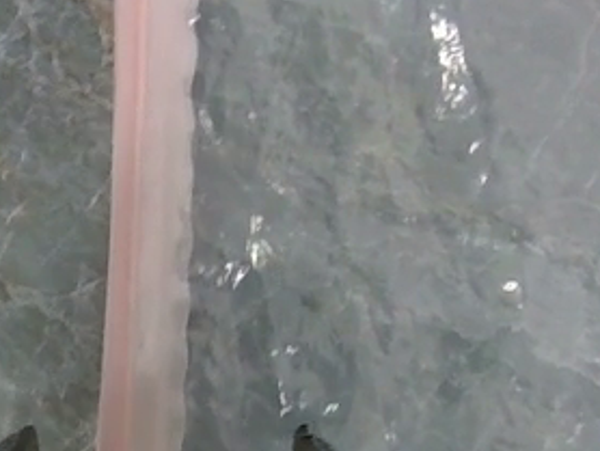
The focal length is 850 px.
The depth at the spot at pixel <404, 219> is 18.8cm.
The spot at pixel <80, 447> lies at roughly 16.7cm from the camera.
The spot at pixel <152, 111> has a depth from the camera of 17.0cm.
